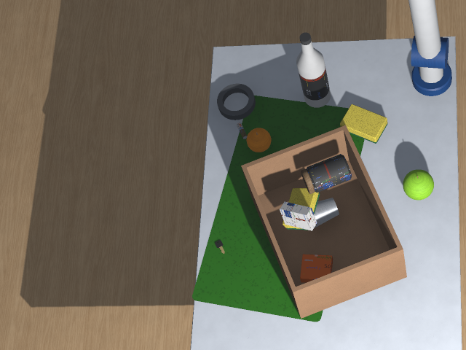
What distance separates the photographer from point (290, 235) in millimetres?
3828

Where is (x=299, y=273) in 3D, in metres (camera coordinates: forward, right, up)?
(3.770, 0.178, -0.263)

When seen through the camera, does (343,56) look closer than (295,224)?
No

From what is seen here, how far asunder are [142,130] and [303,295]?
1503mm

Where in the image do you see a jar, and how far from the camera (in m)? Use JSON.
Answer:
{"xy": [326, 173], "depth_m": 3.703}

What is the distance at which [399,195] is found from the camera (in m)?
3.838

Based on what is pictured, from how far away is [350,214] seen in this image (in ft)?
12.563

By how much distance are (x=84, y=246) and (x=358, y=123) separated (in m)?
1.247

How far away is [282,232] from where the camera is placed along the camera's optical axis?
3.837 meters

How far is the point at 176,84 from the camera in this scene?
197.20 inches

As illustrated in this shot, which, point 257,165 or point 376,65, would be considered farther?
point 376,65

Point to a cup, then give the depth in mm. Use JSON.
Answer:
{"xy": [325, 211], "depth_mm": 3781}

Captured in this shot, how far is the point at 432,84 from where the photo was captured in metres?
3.947

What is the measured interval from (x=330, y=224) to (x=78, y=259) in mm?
1212

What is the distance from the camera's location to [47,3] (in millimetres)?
5277

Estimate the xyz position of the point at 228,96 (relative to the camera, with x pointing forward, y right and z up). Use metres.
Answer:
(4.079, -0.012, 0.226)

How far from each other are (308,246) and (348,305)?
207 millimetres

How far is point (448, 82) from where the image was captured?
3945 mm

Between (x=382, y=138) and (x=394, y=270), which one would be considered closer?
(x=394, y=270)
